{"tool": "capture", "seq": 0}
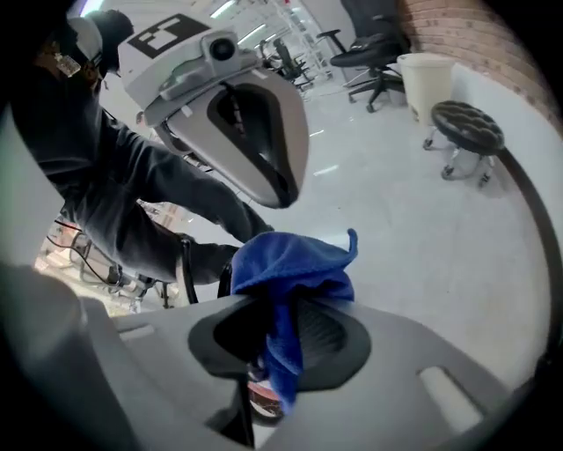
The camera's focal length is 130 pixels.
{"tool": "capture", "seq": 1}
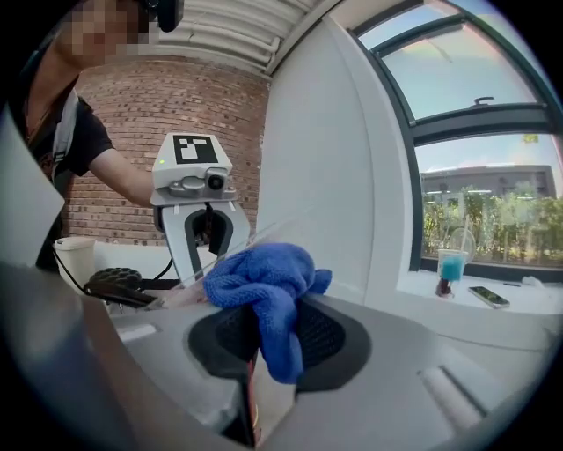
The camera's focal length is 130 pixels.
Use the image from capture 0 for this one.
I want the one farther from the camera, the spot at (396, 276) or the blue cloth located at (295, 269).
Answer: The spot at (396, 276) is more distant.
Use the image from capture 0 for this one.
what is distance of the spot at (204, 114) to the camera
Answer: About 6.7 centimeters.
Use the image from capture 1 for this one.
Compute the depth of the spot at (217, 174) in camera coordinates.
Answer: I'd estimate 13.5 centimeters.
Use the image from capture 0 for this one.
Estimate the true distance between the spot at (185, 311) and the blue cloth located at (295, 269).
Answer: Estimated: 7.3 centimeters.
